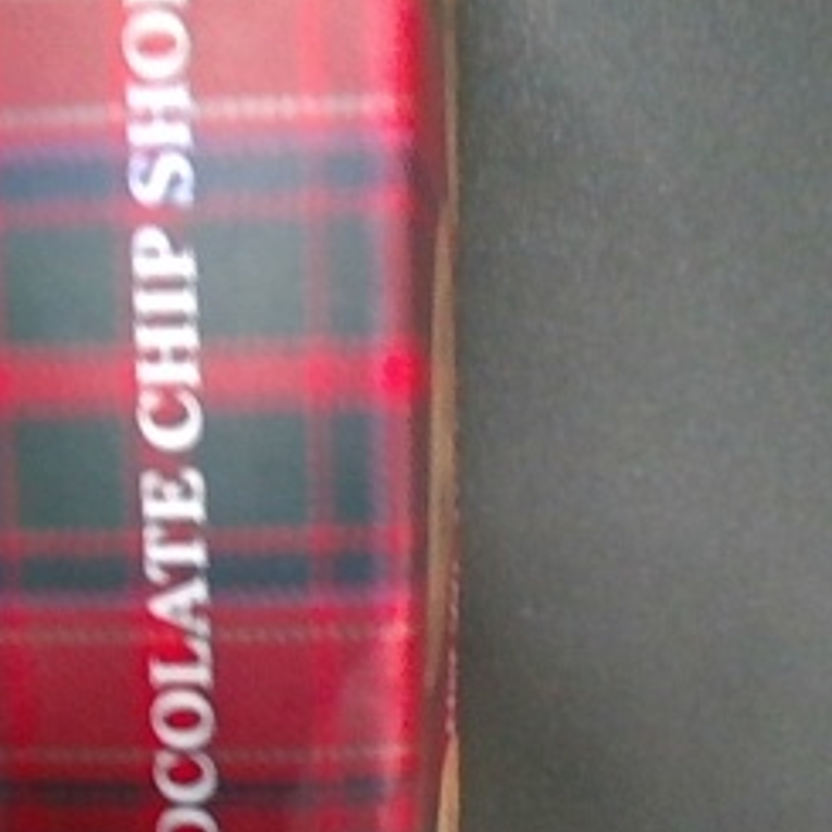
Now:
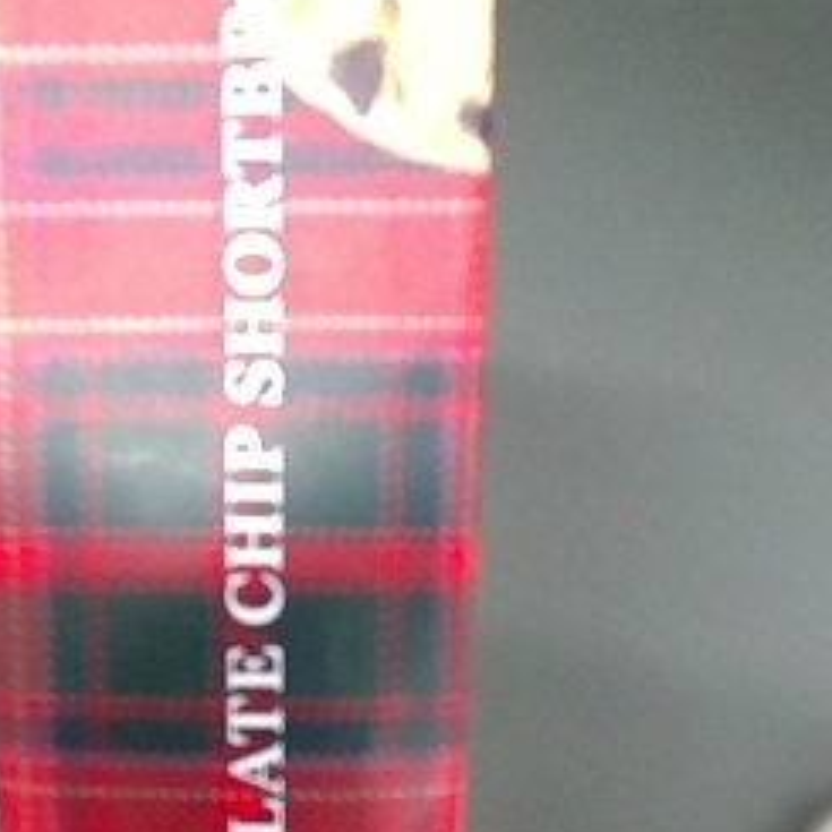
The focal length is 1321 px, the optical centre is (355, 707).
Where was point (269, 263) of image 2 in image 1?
moved
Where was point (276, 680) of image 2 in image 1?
moved
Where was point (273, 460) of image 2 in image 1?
moved
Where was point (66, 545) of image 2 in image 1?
moved
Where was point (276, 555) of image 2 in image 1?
moved
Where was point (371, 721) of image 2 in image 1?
moved
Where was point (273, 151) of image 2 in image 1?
moved
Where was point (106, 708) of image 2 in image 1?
moved
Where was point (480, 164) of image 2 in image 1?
moved
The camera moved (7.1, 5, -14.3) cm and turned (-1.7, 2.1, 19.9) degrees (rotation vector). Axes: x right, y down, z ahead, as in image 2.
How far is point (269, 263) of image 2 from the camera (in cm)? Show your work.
Match in image 1: it moved, so can't triangulate
Depth by eye ~ 8.9 cm
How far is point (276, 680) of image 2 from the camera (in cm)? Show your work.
Match in image 1: it moved, so can't triangulate
Depth by eye ~ 9.7 cm
